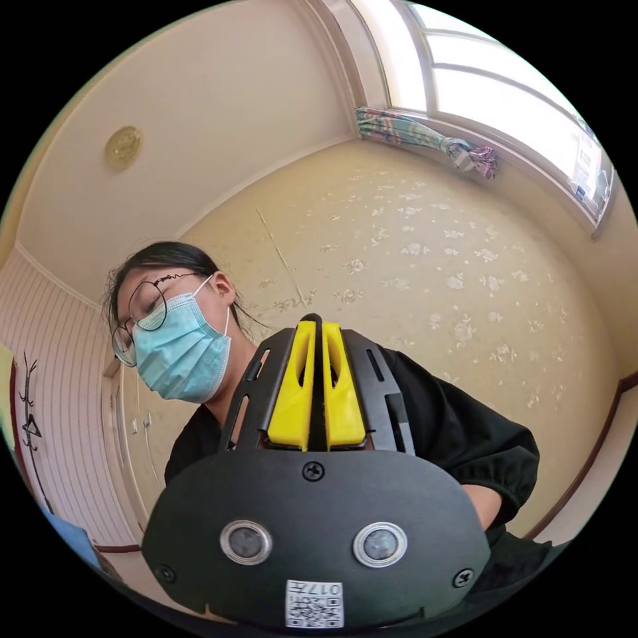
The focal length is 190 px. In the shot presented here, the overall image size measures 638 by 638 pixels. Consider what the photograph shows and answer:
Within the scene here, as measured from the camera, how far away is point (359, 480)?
4.3cm

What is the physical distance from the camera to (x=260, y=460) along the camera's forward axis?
0.048 metres
